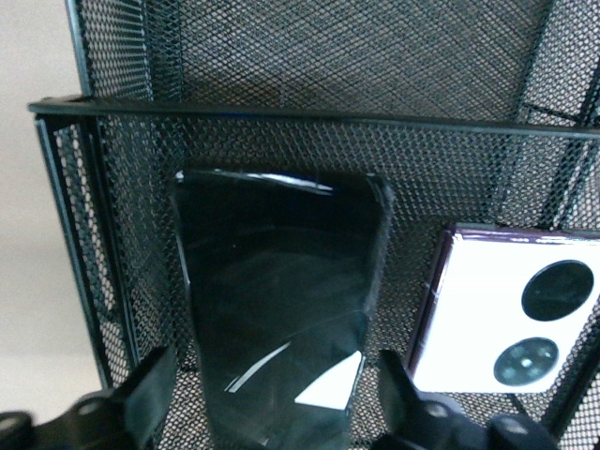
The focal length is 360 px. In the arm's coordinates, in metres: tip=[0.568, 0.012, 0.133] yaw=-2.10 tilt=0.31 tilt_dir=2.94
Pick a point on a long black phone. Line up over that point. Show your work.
Long black phone: pixel (277, 300)
Where the gripper would land: (278, 358)
Gap right in the image ≈ 0.000 m
Gap up in the image ≈ 0.037 m
Image right, in the arm's axes = (cos(yaw), sin(yaw)) = (cos(-2.10), sin(-2.10)) = (-0.505, -0.863)
Image up, in the arm's axes = (-sin(yaw), cos(yaw)) = (0.863, -0.505)
Move = gap right * image right + gap up * image up = 0.000 * (-0.505, -0.863) + 0.037 * (0.863, -0.505) = (0.032, -0.019) m
Target = tip + move = (0.568, 0.012) + (0.032, -0.019) = (0.600, -0.007) m
Length of the move = sqrt(0.032^2 + (-0.019)^2) = 0.037 m
Lined up before moving (within 0.02 m)? 0.037 >= 0.02, so no
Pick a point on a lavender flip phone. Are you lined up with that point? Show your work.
Lavender flip phone: pixel (506, 323)
Where the gripper would land: (278, 358)
Gap right in the image ≈ 0.099 m
Gap up in the image ≈ 0.019 m
Image right, in the arm's axes = (cos(yaw), sin(yaw)) = (cos(-2.10), sin(-2.10)) = (-0.505, -0.863)
Image up, in the arm's axes = (-sin(yaw), cos(yaw)) = (0.863, -0.505)
Move = gap right * image right + gap up * image up = 0.099 * (-0.505, -0.863) + 0.019 * (0.863, -0.505) = (-0.034, -0.095) m
Target = tip + move = (0.568, 0.012) + (-0.034, -0.095) = (0.534, -0.083) m
Length of the move = sqrt((-0.034)^2 + (-0.095)^2) = 0.101 m
Lined up (within 0.02 m)? 0.101 >= 0.02, so no
